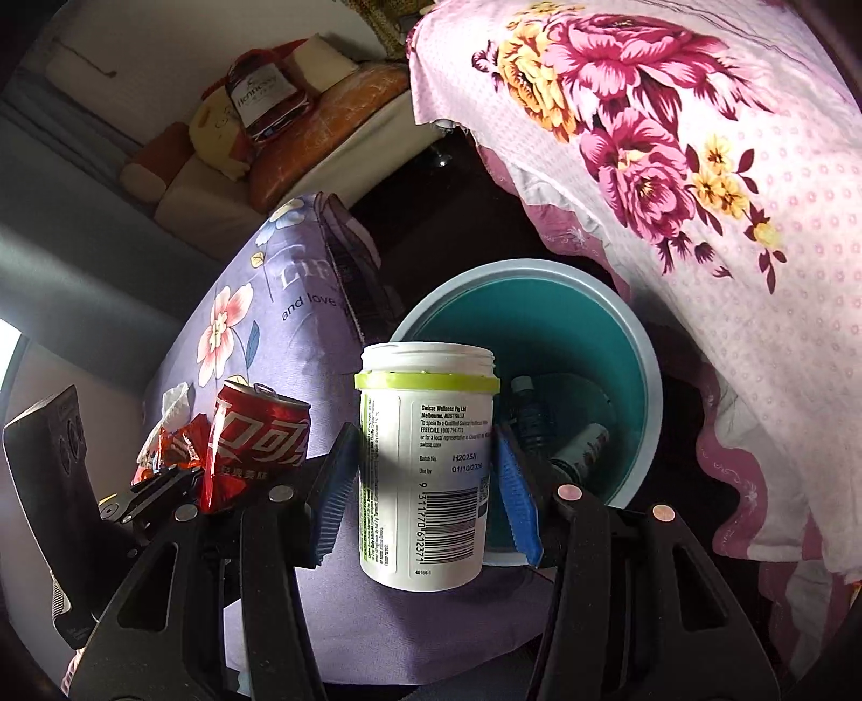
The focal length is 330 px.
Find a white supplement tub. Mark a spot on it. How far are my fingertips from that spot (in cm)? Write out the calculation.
Where the fingertips would meet: pixel (428, 438), depth ≈ 12.9 cm
White supplement tub: pixel (425, 475), depth ≈ 9.9 cm
Ahead = object depth − fingertip depth = 9.9 − 12.9 = -3.0 cm
Right of the fingertips ≈ -0.1 cm
Down from the fingertips ≈ 0.4 cm
Total distance = √(ahead² + right² + down²) = √((-3.0)² + (-0.1)² + 0.4²) = 3.0 cm
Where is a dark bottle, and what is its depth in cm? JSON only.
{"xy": [530, 416], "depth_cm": 41.3}
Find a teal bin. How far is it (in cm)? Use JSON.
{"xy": [630, 334], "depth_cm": 19.6}
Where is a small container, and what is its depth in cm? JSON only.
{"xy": [584, 447], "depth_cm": 34.0}
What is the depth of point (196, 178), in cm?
80.5
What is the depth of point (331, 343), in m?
0.293
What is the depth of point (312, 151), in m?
0.828
